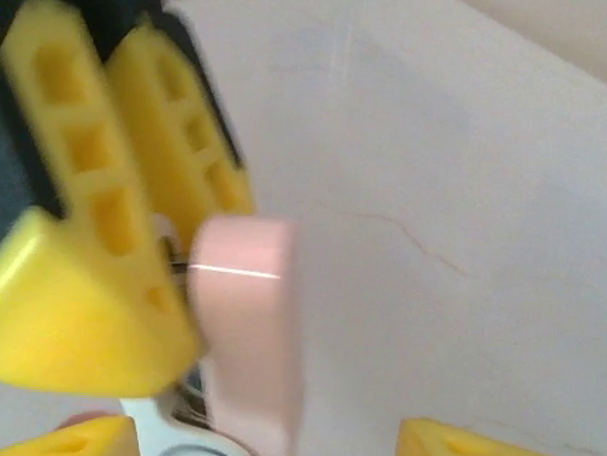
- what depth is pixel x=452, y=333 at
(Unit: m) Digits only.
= 0.343
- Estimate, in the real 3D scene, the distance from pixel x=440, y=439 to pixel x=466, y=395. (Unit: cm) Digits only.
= 25.1
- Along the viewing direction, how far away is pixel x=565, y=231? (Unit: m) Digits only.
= 0.411
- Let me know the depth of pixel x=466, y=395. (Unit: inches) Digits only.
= 12.4
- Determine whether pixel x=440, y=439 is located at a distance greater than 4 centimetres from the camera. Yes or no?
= Yes.
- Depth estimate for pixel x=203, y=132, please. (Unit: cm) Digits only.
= 12.0
